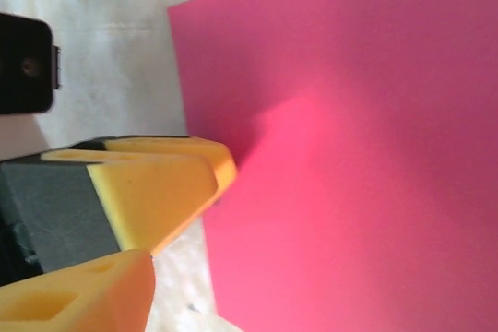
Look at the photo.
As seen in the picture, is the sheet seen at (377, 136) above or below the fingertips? above
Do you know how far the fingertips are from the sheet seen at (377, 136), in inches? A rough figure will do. 2 inches
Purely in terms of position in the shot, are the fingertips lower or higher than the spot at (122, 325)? higher
